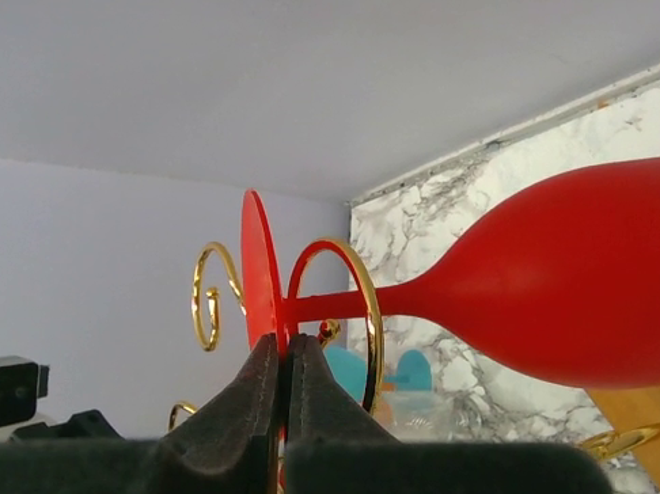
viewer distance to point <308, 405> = 0.09 m
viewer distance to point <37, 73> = 0.50 m
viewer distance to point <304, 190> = 0.88 m
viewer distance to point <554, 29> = 0.42 m
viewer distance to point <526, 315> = 0.14 m
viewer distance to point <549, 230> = 0.14 m
